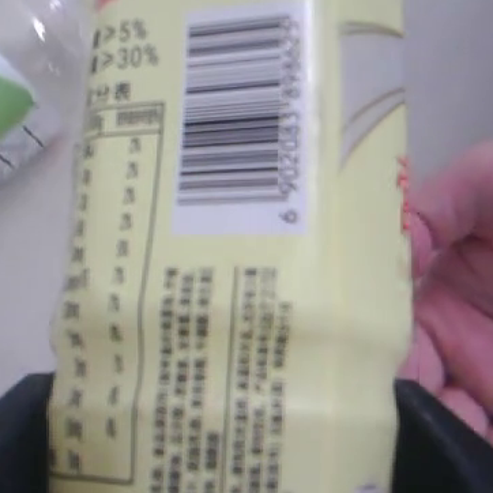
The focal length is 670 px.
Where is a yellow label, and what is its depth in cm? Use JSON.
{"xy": [224, 293], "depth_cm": 8.7}
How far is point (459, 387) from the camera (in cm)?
20.3
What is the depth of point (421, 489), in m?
0.097
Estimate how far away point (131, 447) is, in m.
0.088
